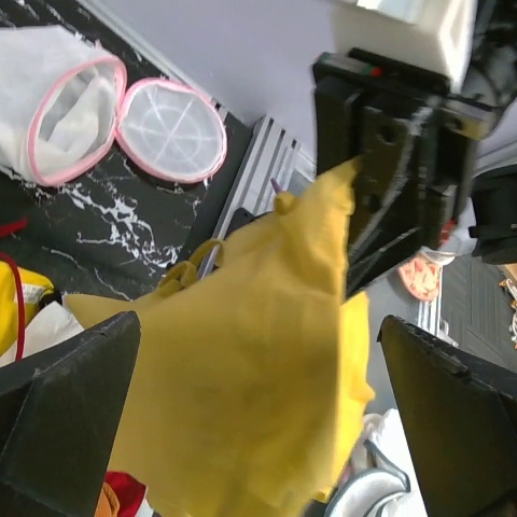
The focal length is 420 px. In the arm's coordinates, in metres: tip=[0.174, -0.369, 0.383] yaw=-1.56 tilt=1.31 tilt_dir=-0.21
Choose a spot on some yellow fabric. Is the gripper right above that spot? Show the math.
Yellow fabric: at (249, 393)
Where the gripper would land: (253, 319)
Error right in the image ≈ 0.009 m
Error up in the image ≈ -0.025 m
Image right, in the arm's axes = (cos(yaw), sin(yaw)) = (cos(-1.56), sin(-1.56)) = (0.011, -1.000)
Image up, in the arm's axes = (-sin(yaw), cos(yaw)) = (1.000, 0.011)
Move = error right × image right + error up × image up = 0.009 × (0.011, -1.000) + (-0.025) × (1.000, 0.011) = (-0.025, -0.009) m
Target = tip + move = (0.174, -0.369) + (-0.025, -0.009) = (0.149, -0.378) m
Length of the move = √((-0.025)² + (-0.009)²) = 0.027 m
Lined up (within 0.02 m)? 0.027 ≥ 0.02, so no
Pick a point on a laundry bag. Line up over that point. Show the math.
Laundry bag: at (33, 96)
Where the gripper would land: (253, 319)
Error right in the image ≈ -0.063 m
Error up in the image ≈ 0.281 m
Image right, in the arm's axes = (cos(yaw), sin(yaw)) = (cos(-1.56), sin(-1.56)) = (0.011, -1.000)
Image up, in the arm's axes = (-sin(yaw), cos(yaw)) = (1.000, 0.011)
Move = error right × image right + error up × image up = -0.063 × (0.011, -1.000) + 0.281 × (1.000, 0.011) = (0.280, 0.066) m
Target = tip + move = (0.174, -0.369) + (0.280, 0.066) = (0.454, -0.303) m
Length of the move = √(0.280² + 0.066²) = 0.288 m
Already lined up (within 0.02 m)? 0.288 ≥ 0.02, so no
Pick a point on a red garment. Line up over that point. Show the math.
Red garment: at (129, 490)
Where the gripper would land: (253, 319)
Error right in the image ≈ 0.063 m, ignoring height (the point only appears left of the landing spot because of the viewpoint)
Error up in the image ≈ -0.088 m
Image right, in the arm's axes = (cos(yaw), sin(yaw)) = (cos(-1.56), sin(-1.56)) = (0.011, -1.000)
Image up, in the arm's axes = (-sin(yaw), cos(yaw)) = (1.000, 0.011)
Move = error right × image right + error up × image up = 0.063 × (0.011, -1.000) + (-0.088) × (1.000, 0.011) = (-0.087, -0.064) m
Target = tip + move = (0.174, -0.369) + (-0.087, -0.064) = (0.087, -0.433) m
Length of the move = √((-0.087)² + (-0.064)²) = 0.108 m
Already lined up (within 0.02 m)? 0.108 ≥ 0.02, so no
